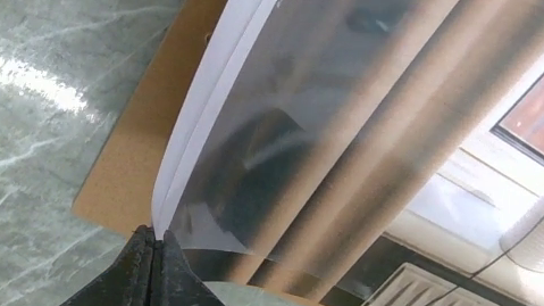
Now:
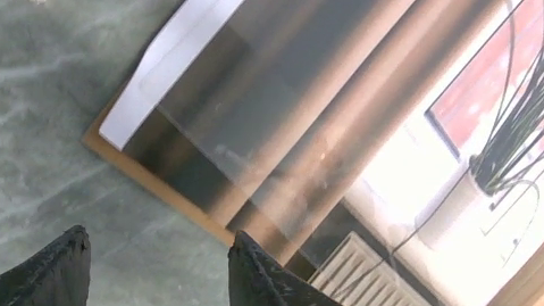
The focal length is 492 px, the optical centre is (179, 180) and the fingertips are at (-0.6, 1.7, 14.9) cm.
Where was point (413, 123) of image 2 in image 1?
[476, 142]
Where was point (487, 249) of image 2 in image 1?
out of view
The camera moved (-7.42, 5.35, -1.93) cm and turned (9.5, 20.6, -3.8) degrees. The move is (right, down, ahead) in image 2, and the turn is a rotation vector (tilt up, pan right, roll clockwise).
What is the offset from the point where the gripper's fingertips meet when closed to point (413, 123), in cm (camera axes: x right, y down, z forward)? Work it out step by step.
In image 1: (476, 142)
Lens distortion: small
Without the rotation = (476, 142) rotated by (-9.5, -20.6, 3.8) degrees = (270, 236)
Shift in x = 270 − 413 = -143 px
Pixels from centre = 270 − 179 = 91 px
Depth = (focal length × move right − pixels from centre × move ahead) / shift = (492 × (-7.42) − 91 × (-1.93)) / (-143) = (-3650.64 − (-175.63)) / (-143) = -3475.01 / (-143) = 24.3 cm
Right of the camera = (x − centre x) × depth / focal length = (413 − 179) × 24.3 / 492 = 11.6 cm
Down from the camera = (y − centre y) × depth / focal length = (123 − 180) × 24.3 / 492 = -2.8 cm
From the fingertips = (right, down, depth) − fingertips = (11.6, -2.8, 24.3) − (-0.6, 1.7, 14.9) = (12.2, -4.5, 9.4) cm
Between the fingers? no
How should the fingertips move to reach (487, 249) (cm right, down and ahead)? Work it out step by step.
In image 1: out of view, so can't triangulate
Estimated depth ≈ 30.7 cm
Right of the camera ≈ 19.5 cm
Down from the camera ≈ 4.4 cm
From the fingertips = (right, down, depth) − fingertips = (19.5, 4.4, 30.7) − (-0.6, 1.7, 14.9) = (20.1, 2.7, 15.8) cm
Between the fingers? no
